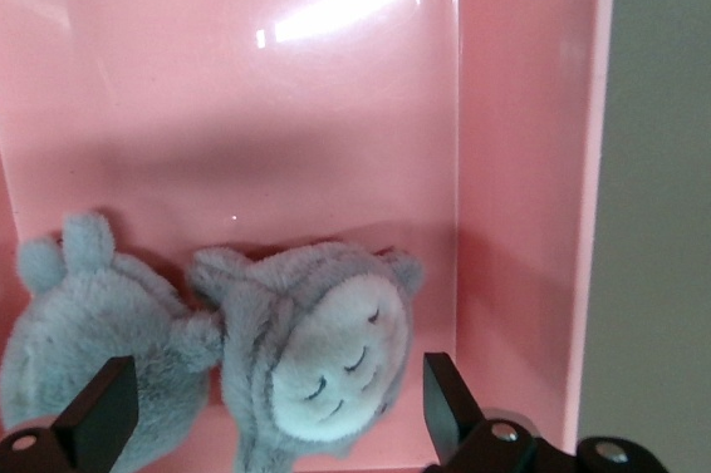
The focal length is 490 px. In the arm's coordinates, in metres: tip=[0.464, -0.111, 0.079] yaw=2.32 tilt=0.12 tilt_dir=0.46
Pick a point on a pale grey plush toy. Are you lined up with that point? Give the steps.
Pale grey plush toy: pixel (318, 315)
Where the gripper would land: (285, 323)
Gap right in the image ~ 0.013 m
Gap up in the image ~ 0.003 m
Image right, in the arm's axes = (cos(yaw), sin(yaw)) = (cos(2.32), sin(2.32)) = (-0.681, 0.732)
Image up, in the arm's axes = (-sin(yaw), cos(yaw)) = (-0.732, -0.681)
Move = gap right * image right + gap up * image up = 0.013 * (-0.681, 0.732) + 0.003 * (-0.732, -0.681) = (-0.011, 0.007) m
Goal = tip + move = (0.464, -0.111) + (-0.011, 0.007) = (0.453, -0.104) m
Length of the move = sqrt((-0.011)**2 + 0.007**2) = 0.013 m
Lined up (within 0.02 m)? 0.013 < 0.02, so yes
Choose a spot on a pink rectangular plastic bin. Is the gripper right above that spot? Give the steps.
Pink rectangular plastic bin: pixel (251, 65)
Where the gripper would land: (285, 323)
Gap right in the image ~ -0.018 m
Gap up in the image ~ 0.099 m
Image right, in the arm's axes = (cos(yaw), sin(yaw)) = (cos(2.32), sin(2.32)) = (-0.681, 0.732)
Image up, in the arm's axes = (-sin(yaw), cos(yaw)) = (-0.732, -0.681)
Move = gap right * image right + gap up * image up = -0.018 * (-0.681, 0.732) + 0.099 * (-0.732, -0.681) = (-0.060, -0.081) m
Goal = tip + move = (0.464, -0.111) + (-0.060, -0.081) = (0.404, -0.192) m
Length of the move = sqrt((-0.060)**2 + (-0.081)**2) = 0.101 m
Lined up (within 0.02 m)? 0.101 >= 0.02, so no
